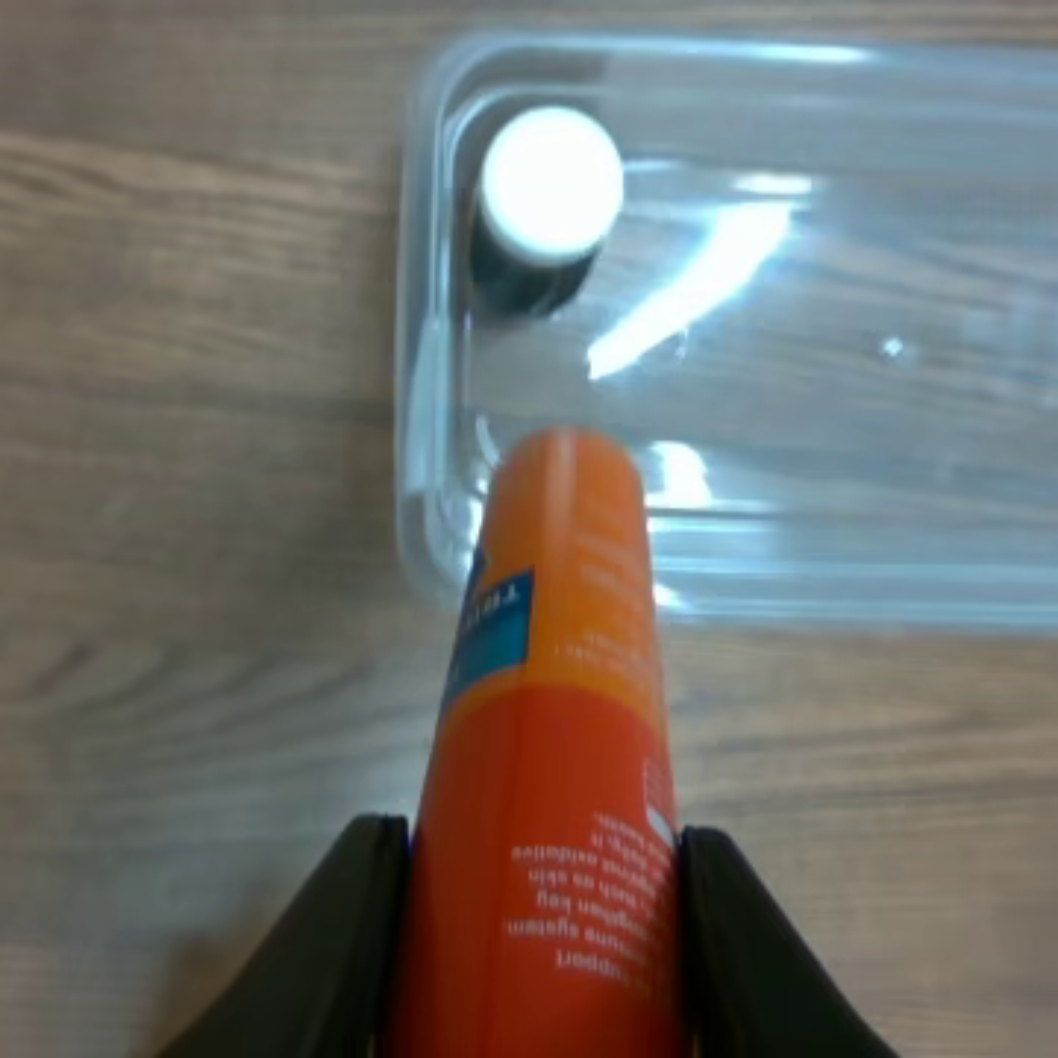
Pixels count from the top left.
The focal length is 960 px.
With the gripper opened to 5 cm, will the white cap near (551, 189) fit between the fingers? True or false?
True

